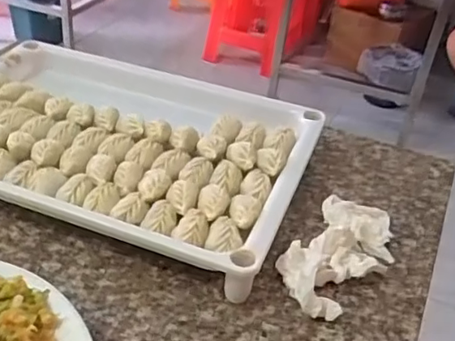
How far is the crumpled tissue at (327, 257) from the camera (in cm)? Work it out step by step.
Edges: (292, 298), (383, 210)
True span ≈ 10.8 cm
Span in the image = sqrt((383 - 292)^2 + (298 - 210)^2) = 127 px
Focal length ≈ 570 px
Depth = focal length * true span / span in the image = 570 * 10.8 / 127 = 48.5 cm
